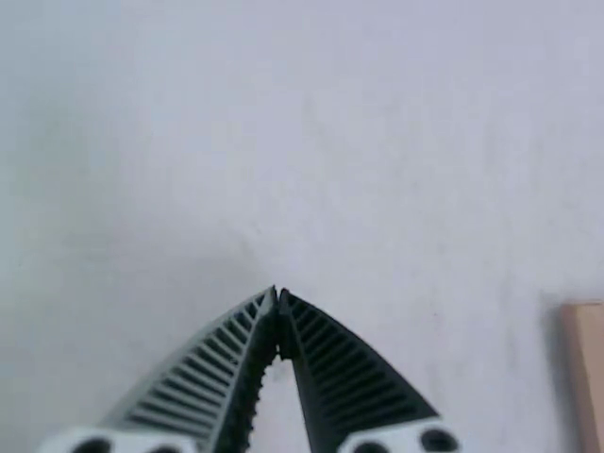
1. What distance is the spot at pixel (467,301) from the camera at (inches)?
~5.4 inches
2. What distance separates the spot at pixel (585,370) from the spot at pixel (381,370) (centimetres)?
~7.9 centimetres
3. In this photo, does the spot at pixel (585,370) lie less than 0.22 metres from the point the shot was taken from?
yes
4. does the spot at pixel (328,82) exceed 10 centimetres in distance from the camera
yes
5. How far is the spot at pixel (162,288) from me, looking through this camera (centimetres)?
~14.5 centimetres
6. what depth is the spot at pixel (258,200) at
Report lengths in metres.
~0.147 metres
